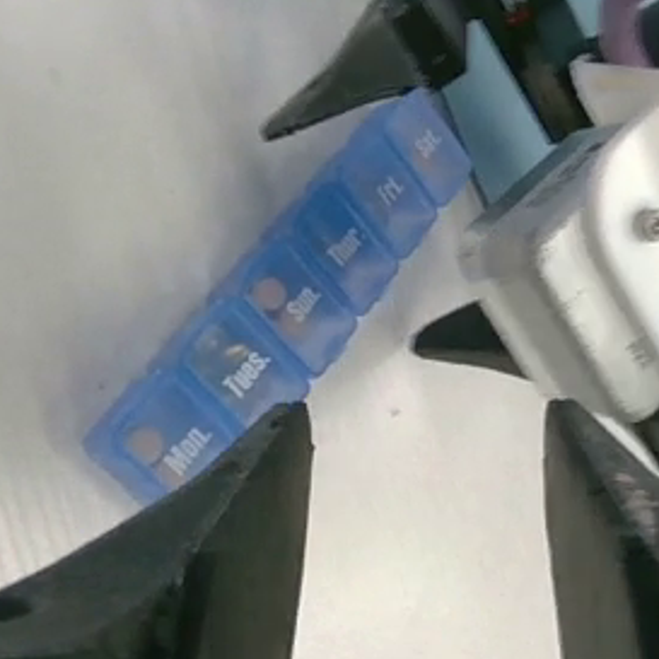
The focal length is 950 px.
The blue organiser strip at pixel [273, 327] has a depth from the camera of 11.0 in.
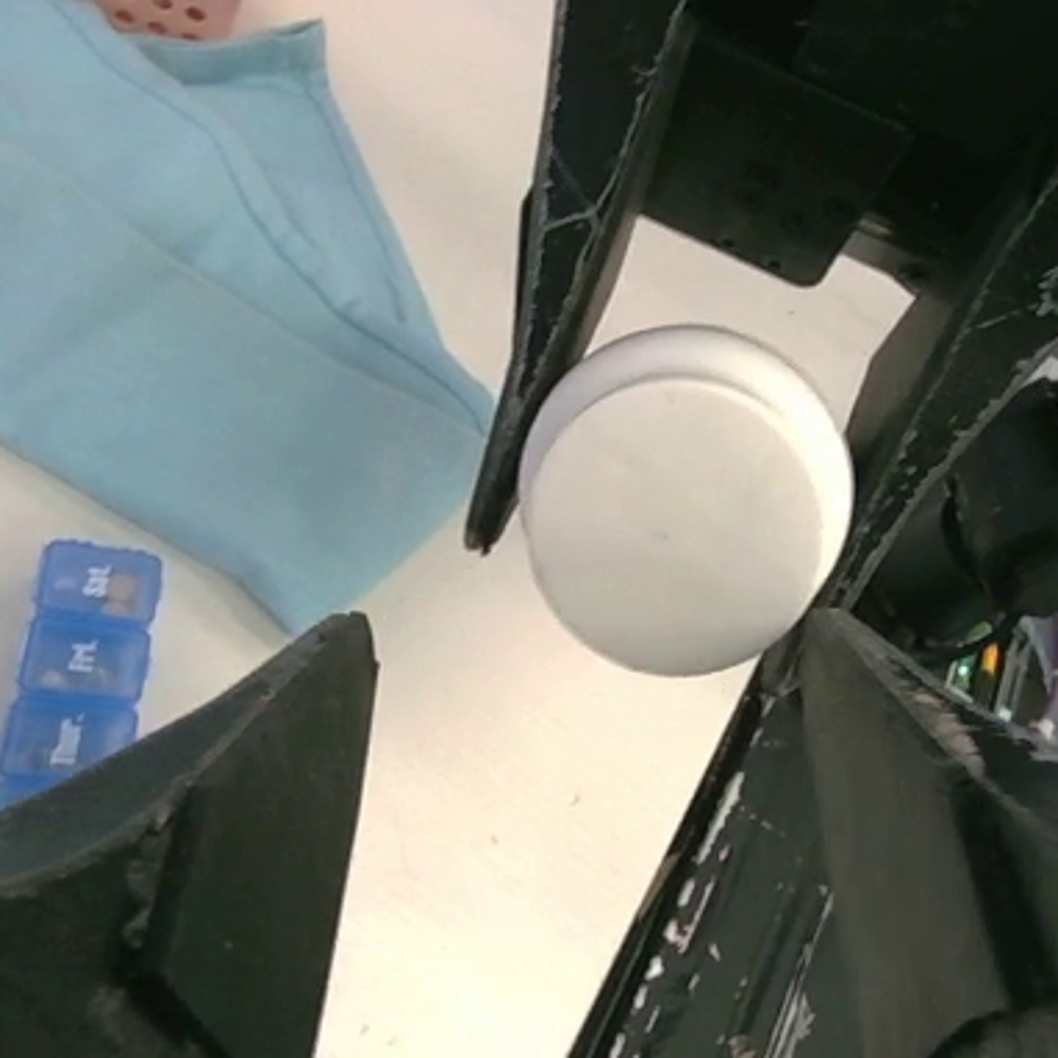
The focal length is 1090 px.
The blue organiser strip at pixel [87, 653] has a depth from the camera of 14.2 in.
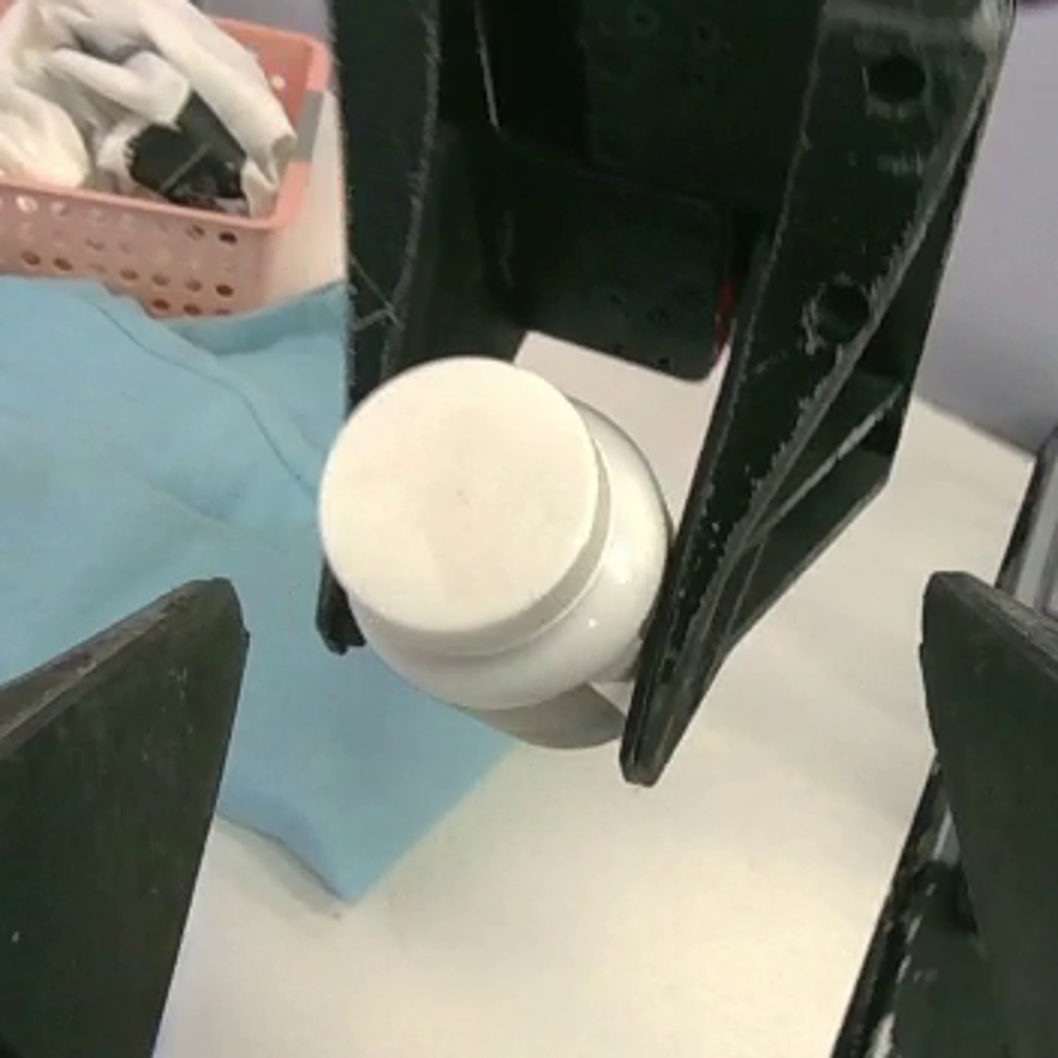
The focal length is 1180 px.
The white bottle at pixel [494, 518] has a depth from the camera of 6.0 in.
